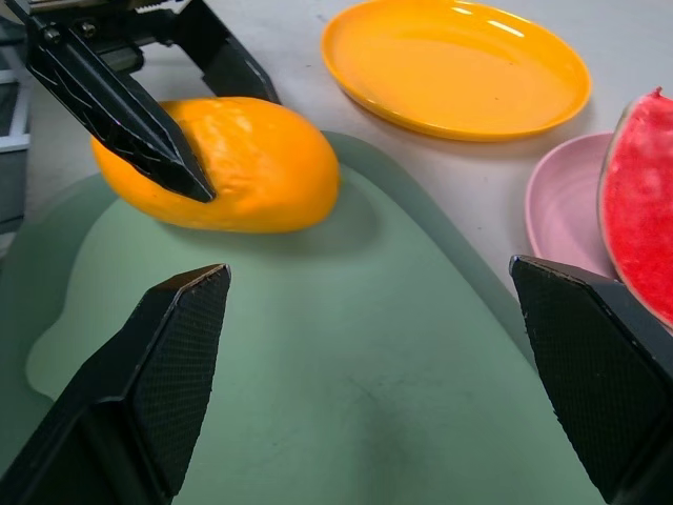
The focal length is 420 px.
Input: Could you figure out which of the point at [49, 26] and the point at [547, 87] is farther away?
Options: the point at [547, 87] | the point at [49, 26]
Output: the point at [547, 87]
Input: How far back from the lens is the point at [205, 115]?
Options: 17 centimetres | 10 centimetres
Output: 17 centimetres
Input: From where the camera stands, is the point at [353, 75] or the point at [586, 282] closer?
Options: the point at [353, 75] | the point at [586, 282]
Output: the point at [586, 282]
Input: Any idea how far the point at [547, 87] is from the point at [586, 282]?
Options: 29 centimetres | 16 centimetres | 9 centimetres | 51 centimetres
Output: 29 centimetres
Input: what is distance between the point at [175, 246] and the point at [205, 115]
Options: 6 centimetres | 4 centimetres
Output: 6 centimetres
